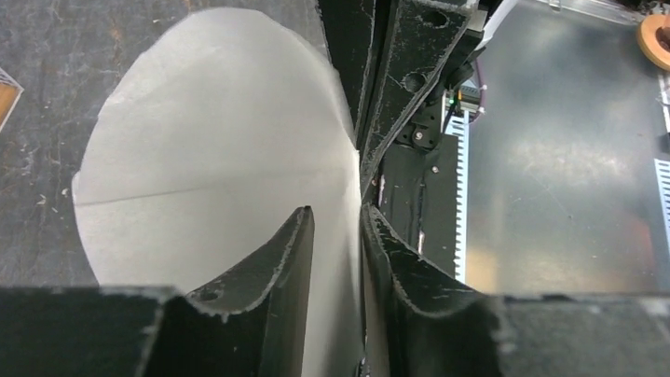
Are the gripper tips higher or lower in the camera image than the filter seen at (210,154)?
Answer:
Lower
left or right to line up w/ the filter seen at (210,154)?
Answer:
Left
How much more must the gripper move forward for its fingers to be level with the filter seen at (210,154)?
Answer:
4.2cm
